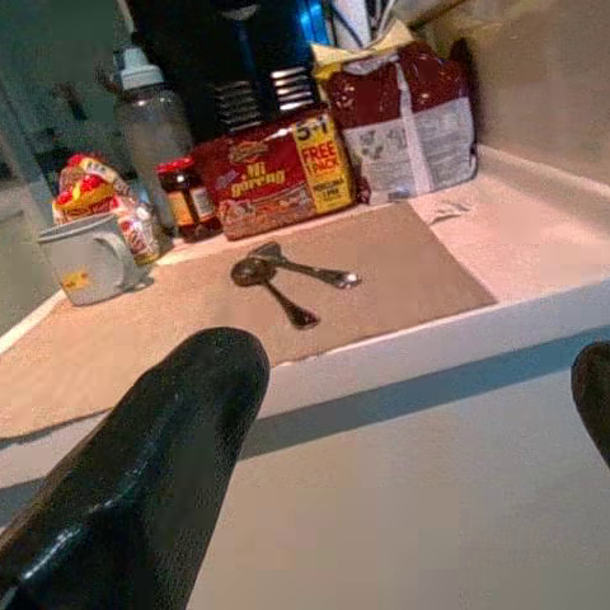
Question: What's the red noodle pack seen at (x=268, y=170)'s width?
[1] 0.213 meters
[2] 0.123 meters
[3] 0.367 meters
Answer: 2

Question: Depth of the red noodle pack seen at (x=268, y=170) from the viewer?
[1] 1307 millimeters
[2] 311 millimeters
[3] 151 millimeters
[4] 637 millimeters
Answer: 4

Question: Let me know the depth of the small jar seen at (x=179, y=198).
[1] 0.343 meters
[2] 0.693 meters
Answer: 2

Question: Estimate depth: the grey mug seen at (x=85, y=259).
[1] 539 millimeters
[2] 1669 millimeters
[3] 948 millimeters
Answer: 1

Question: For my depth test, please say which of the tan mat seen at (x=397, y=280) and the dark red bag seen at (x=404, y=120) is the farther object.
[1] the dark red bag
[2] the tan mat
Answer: 1

